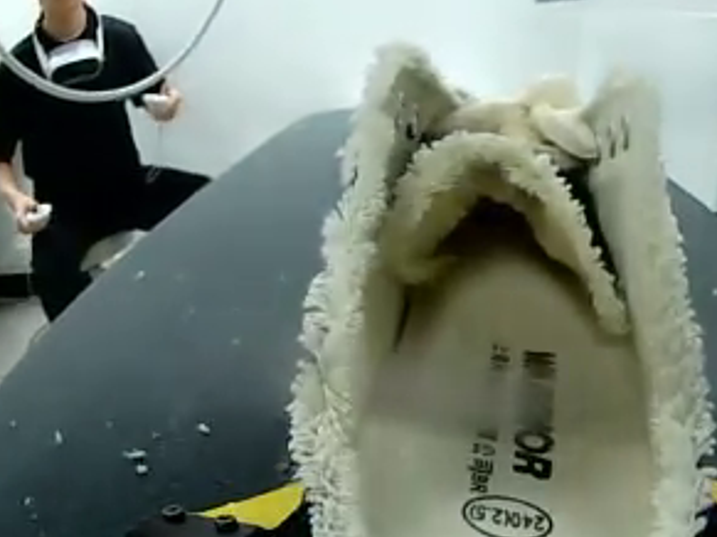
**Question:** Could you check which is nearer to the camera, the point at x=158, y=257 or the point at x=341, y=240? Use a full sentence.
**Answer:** Of the two, the point at x=158, y=257 and the point at x=341, y=240, the one nearest the camera is the point at x=341, y=240.

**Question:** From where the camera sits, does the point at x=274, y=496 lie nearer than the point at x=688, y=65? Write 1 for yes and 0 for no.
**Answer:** 1

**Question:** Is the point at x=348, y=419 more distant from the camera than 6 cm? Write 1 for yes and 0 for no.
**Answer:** 1

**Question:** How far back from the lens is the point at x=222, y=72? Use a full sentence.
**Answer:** From the look of it, the point at x=222, y=72 is 149.5 cm from the camera.

